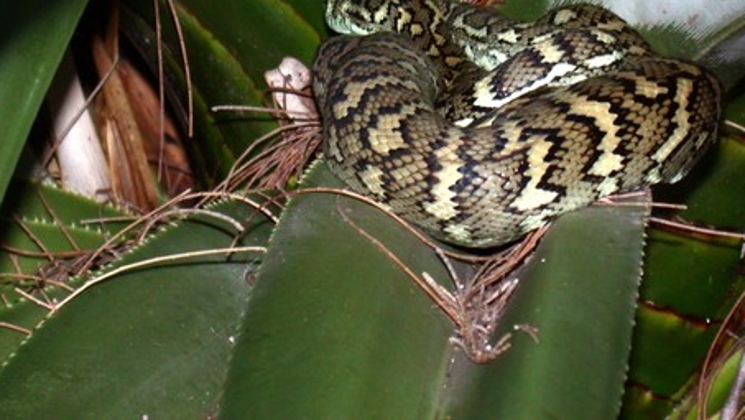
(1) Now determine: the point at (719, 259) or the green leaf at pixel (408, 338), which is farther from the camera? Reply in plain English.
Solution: The point at (719, 259) is the more distant one.
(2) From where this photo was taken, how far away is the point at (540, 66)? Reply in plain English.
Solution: 43.3 inches, roughly.
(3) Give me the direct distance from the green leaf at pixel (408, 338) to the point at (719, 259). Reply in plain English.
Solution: Best guess: 11.2 inches.
